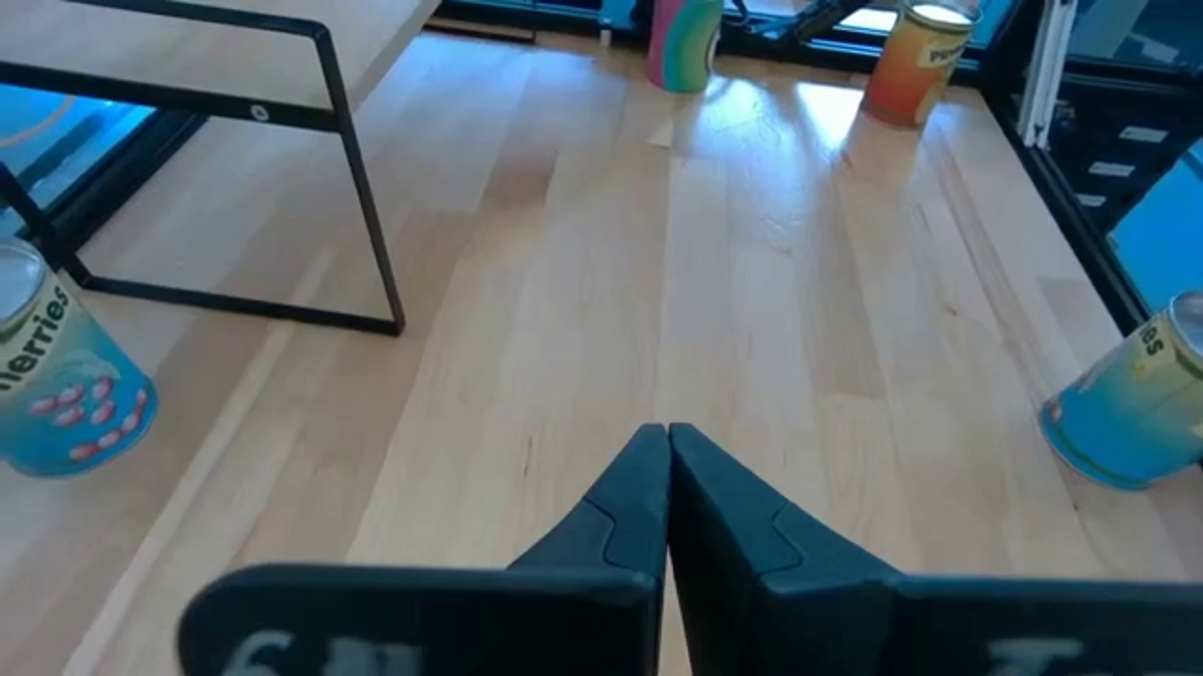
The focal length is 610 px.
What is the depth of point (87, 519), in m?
0.29
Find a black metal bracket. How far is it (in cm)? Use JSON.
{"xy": [215, 104], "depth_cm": 26.5}
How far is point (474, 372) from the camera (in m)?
0.36
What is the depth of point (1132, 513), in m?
0.34
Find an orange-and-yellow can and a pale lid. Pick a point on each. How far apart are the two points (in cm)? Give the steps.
Orange-and-yellow can: at (933, 29), depth ≈ 53.1 cm
Pale lid: at (23, 271), depth ≈ 25.8 cm
Gap across the image ≈ 59.2 cm
Depth gap = 53.1 - 25.8 = 27.3 cm
Distance = sqrt(gap across the image^2 + depth gap^2) = sqrt(59.2^2 + 27.3^2) = 65.2 cm
